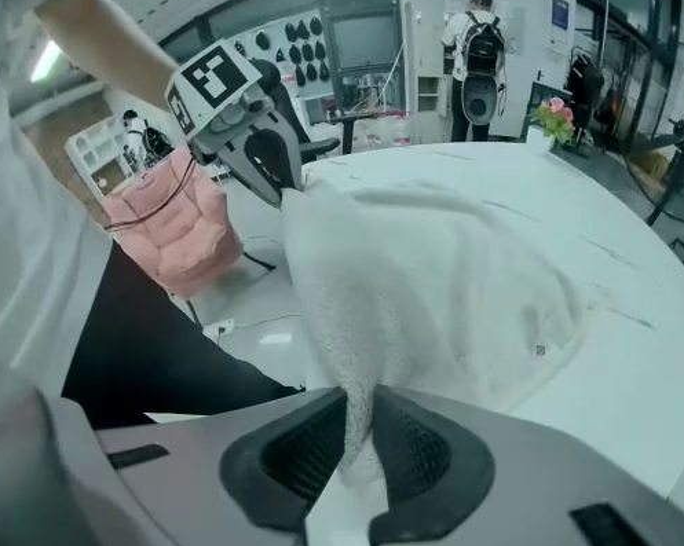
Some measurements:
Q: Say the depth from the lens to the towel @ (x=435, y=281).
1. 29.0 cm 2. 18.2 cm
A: 2.
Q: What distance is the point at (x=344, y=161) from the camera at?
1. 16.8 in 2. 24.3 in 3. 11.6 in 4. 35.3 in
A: 1.
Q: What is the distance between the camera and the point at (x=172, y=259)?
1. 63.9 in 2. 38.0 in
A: 2.
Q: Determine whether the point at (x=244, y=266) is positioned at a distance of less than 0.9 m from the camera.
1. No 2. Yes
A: 1.
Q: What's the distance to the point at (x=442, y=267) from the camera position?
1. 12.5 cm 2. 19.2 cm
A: 2.
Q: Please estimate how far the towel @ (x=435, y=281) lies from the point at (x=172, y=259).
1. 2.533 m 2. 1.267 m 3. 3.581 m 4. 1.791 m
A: 2.
